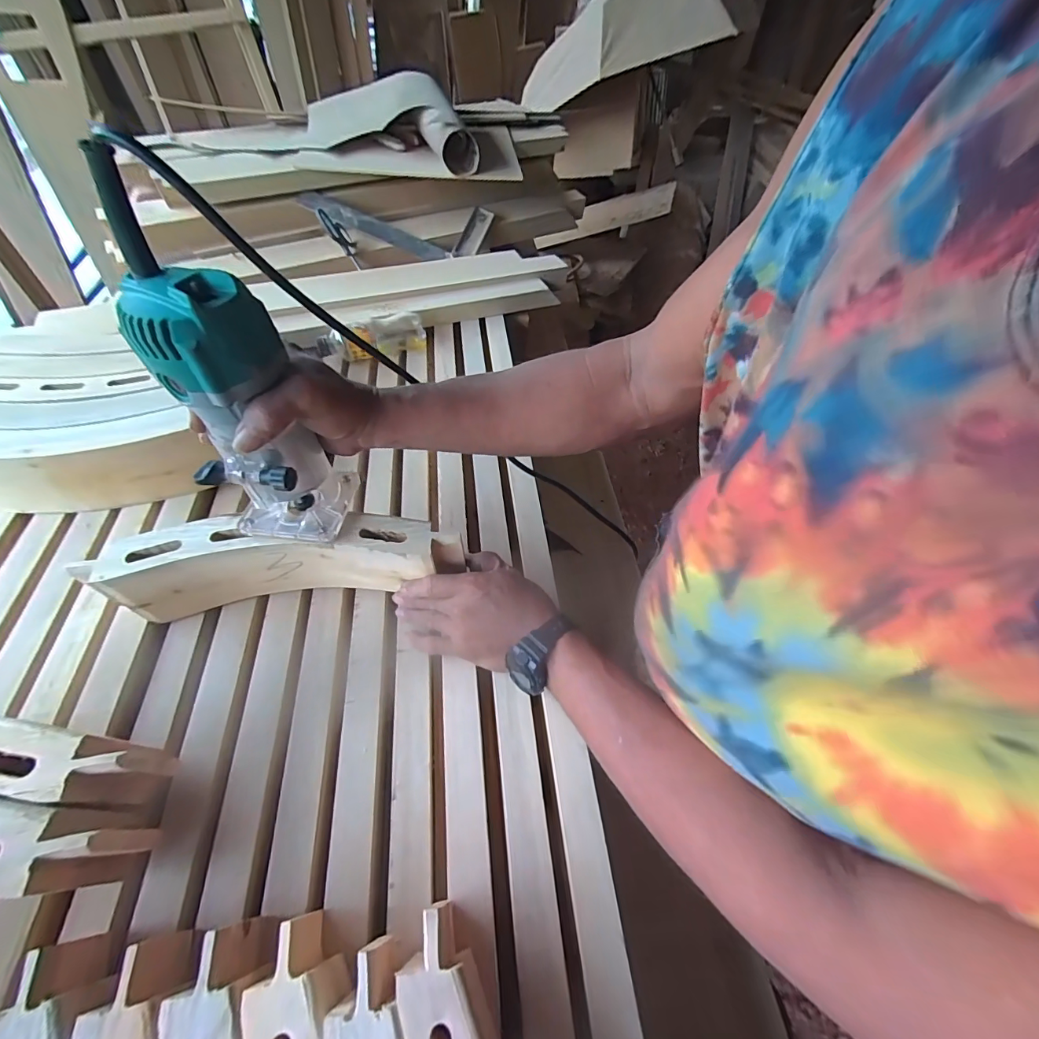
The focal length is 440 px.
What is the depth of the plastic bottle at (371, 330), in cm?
71.8
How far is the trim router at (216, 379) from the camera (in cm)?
33.5
